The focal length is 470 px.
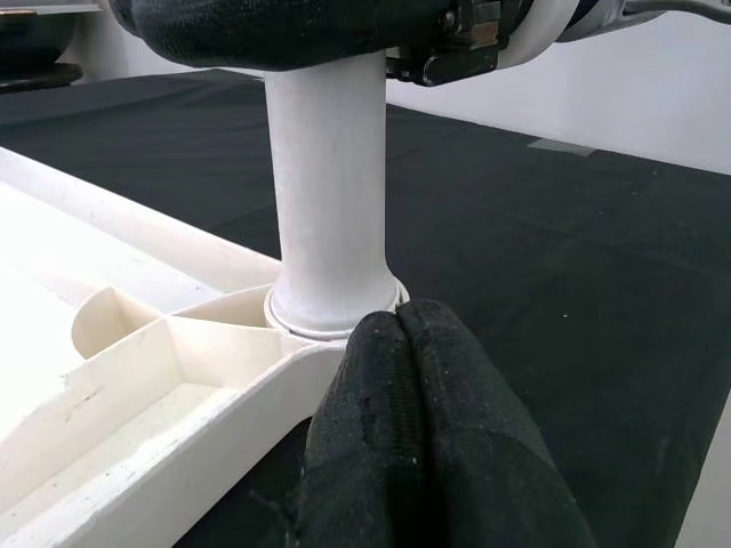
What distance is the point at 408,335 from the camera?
3.22 inches

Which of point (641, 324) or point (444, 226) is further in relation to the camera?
point (444, 226)

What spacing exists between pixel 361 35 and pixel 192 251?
0.182 metres

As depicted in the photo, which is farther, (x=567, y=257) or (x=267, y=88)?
(x=567, y=257)

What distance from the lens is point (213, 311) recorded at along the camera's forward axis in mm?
208

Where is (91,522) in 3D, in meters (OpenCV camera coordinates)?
(-0.068, 0.062, 0.115)

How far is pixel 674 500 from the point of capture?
17.7cm

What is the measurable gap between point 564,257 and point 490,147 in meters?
0.251

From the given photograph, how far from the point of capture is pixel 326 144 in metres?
0.151

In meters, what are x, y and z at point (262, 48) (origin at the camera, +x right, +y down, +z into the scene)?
(-0.021, -0.046, 0.095)

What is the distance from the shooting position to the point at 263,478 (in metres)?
0.174

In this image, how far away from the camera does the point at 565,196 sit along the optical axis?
1.382 feet

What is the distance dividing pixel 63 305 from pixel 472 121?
51.3cm

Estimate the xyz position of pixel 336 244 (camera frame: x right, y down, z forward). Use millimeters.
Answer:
(-12, -11, 172)

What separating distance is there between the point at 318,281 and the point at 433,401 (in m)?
0.118

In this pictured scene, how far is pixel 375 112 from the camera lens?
0.151 metres

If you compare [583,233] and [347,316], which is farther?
[583,233]

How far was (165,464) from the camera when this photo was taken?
5.34 inches

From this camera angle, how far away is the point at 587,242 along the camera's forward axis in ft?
1.133

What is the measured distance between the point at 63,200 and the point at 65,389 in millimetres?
206

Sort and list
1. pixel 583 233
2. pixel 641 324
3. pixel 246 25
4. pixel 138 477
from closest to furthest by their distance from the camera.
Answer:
1. pixel 246 25
2. pixel 138 477
3. pixel 641 324
4. pixel 583 233

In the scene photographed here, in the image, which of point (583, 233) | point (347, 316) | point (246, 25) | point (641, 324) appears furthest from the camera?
point (583, 233)

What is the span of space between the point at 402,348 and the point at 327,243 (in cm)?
10.0
